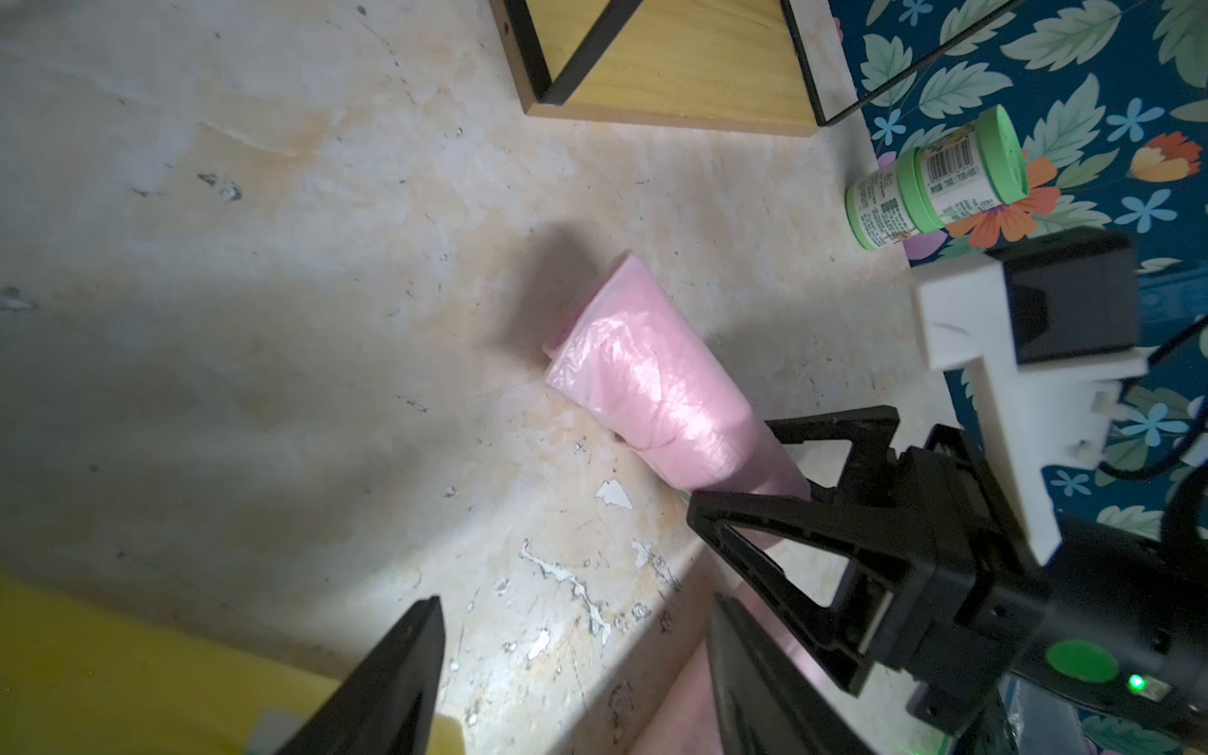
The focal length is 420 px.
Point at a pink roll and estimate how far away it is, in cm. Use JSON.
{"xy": [635, 368], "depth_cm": 15.0}
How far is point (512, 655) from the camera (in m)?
0.16
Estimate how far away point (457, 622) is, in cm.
14.7
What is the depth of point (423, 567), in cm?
14.4
